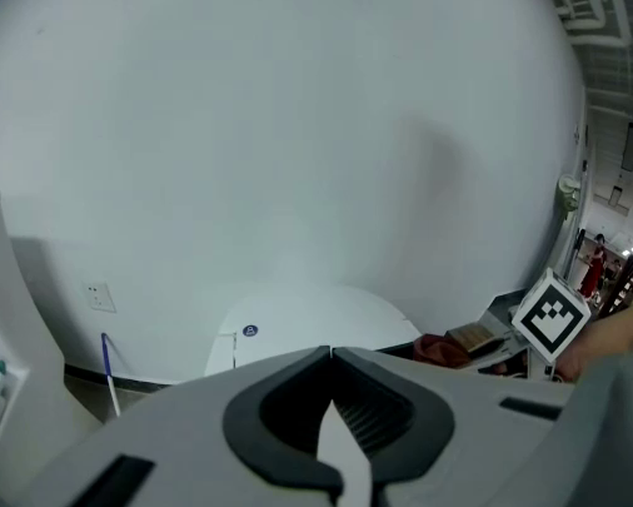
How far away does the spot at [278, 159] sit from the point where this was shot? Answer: Approximately 0.30 meters
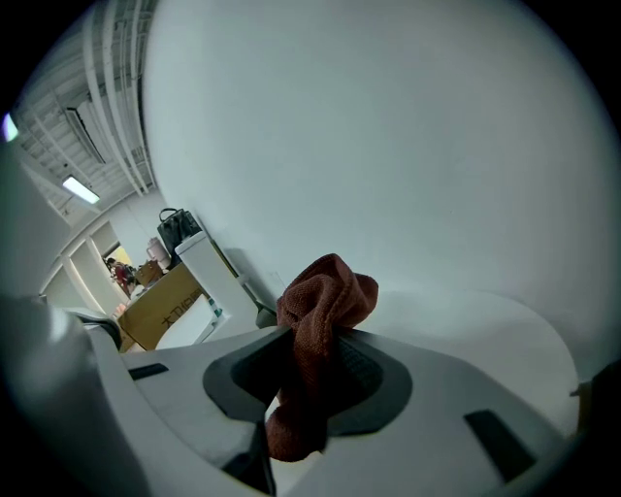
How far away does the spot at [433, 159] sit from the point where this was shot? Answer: Approximately 0.10 meters
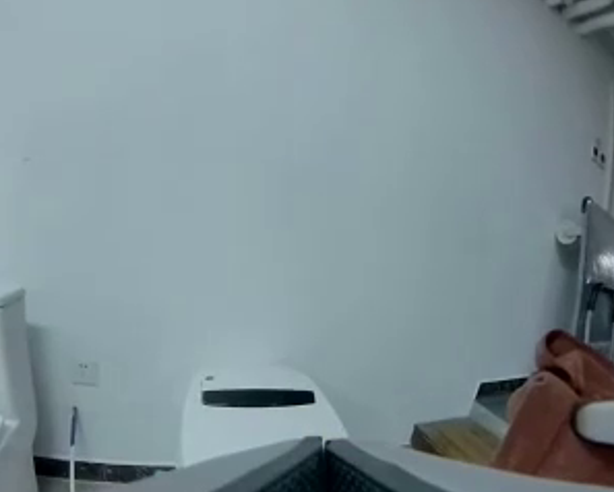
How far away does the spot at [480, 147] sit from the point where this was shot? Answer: Approximately 1.17 meters
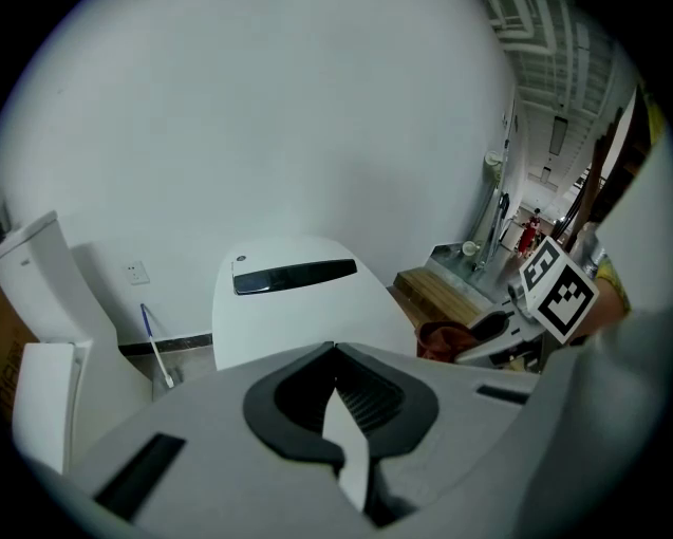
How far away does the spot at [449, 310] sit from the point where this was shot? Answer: Approximately 0.83 meters
